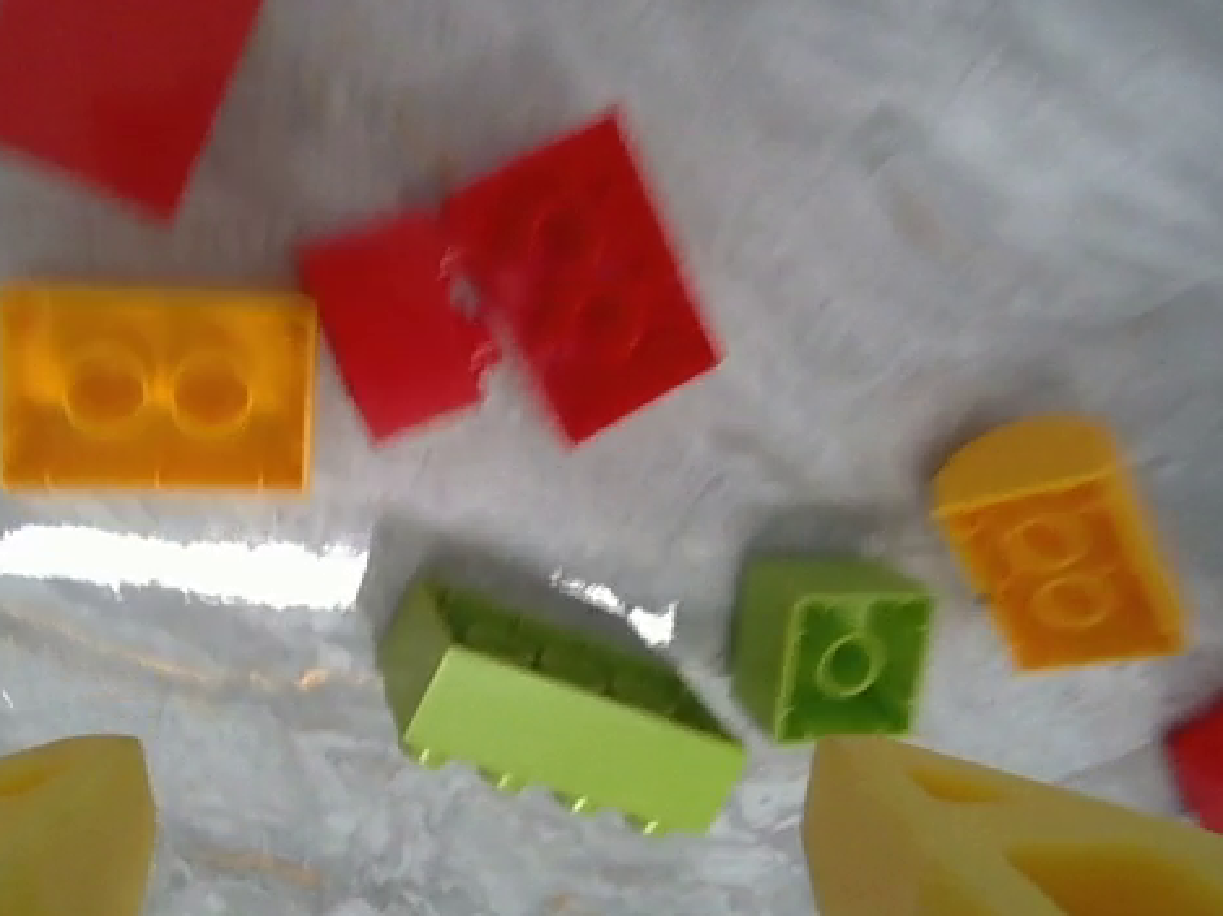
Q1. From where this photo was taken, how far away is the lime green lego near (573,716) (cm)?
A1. Looks like 17.6 cm.

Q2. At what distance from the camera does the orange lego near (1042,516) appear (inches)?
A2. I'd say 7.8 in.

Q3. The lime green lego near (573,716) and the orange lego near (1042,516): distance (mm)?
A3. Approximately 101 mm.

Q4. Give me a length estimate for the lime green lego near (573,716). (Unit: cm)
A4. It's 6.9 cm long.

